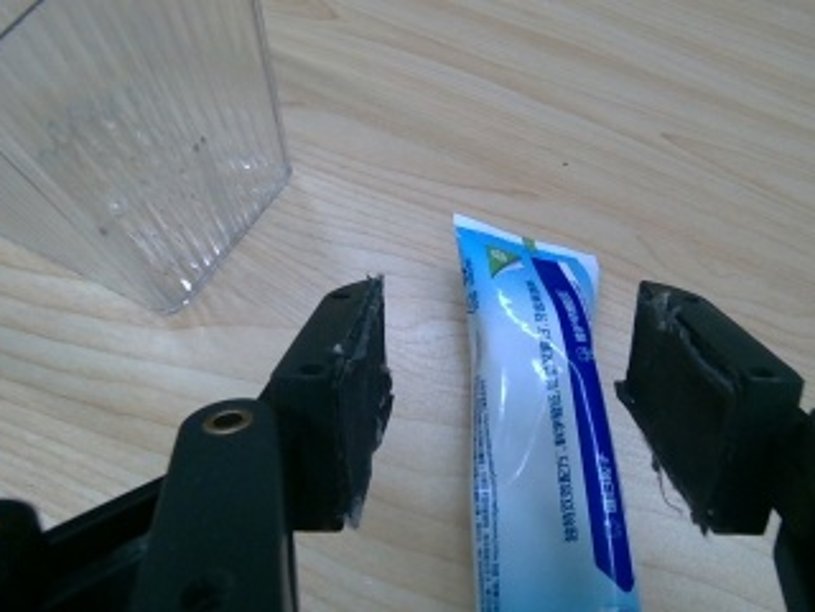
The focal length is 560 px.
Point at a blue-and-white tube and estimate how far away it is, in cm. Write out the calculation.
Position in the image: (548, 422)
Endpoints: (472, 417), (605, 409)
Span in the image = √((605 - 472)² + (417 - 409)²) = 133 px
True span ≈ 3.8 cm
Distance = focal length · true span / span in the image = 560 · 3.8 / 133 = 16.0 cm
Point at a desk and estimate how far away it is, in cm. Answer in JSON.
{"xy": [716, 141], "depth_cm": 25.4}
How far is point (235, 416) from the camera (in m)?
0.070
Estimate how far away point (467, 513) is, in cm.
17.0
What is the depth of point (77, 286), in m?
0.198
